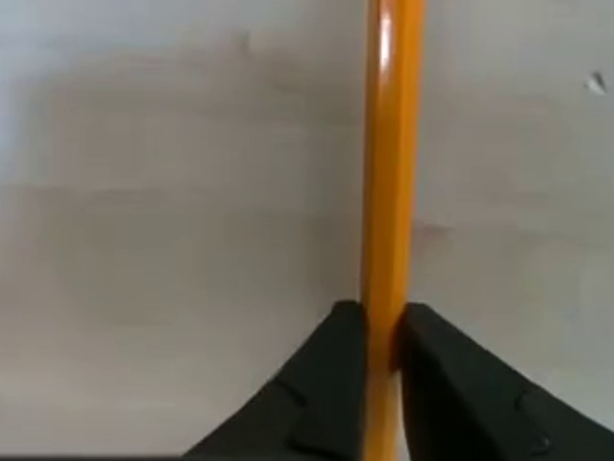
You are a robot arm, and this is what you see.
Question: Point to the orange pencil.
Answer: column 390, row 86

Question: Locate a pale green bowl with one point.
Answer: Not found

